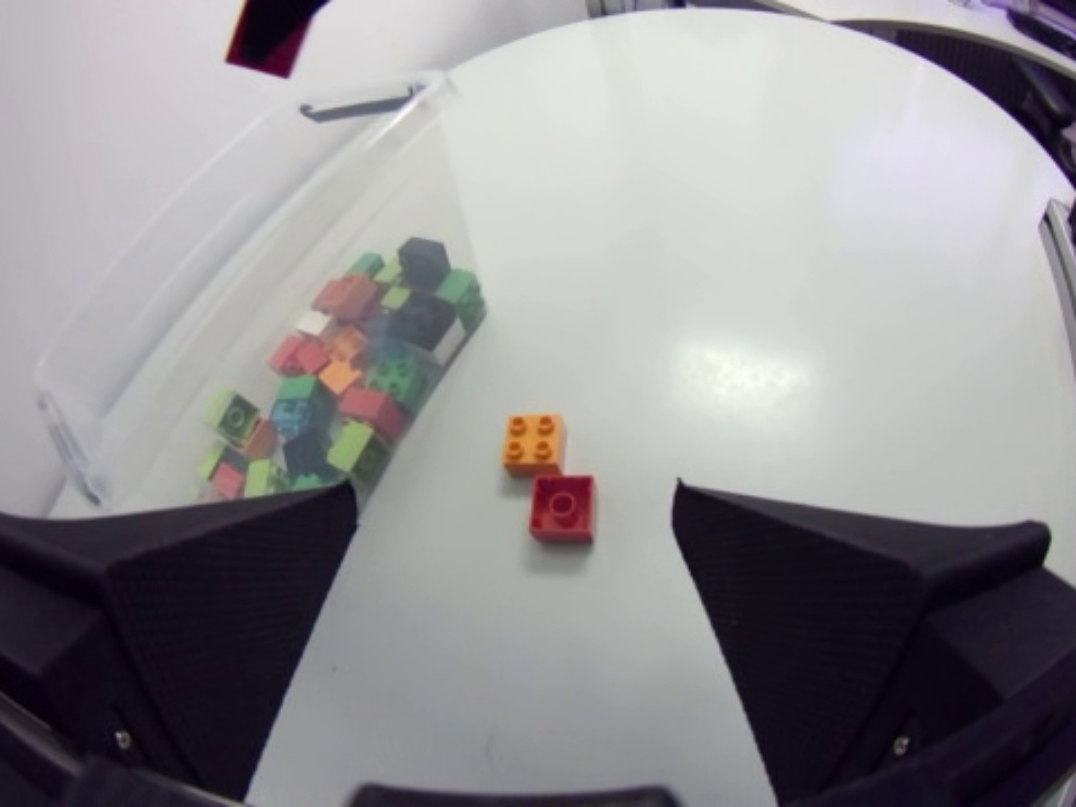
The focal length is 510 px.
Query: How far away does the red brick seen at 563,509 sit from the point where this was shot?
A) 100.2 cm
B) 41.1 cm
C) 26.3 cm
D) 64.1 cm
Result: C) 26.3 cm
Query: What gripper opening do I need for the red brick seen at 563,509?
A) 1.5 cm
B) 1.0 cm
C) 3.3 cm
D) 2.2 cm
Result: C) 3.3 cm
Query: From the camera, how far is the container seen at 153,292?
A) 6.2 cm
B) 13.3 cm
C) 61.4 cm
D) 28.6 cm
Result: D) 28.6 cm
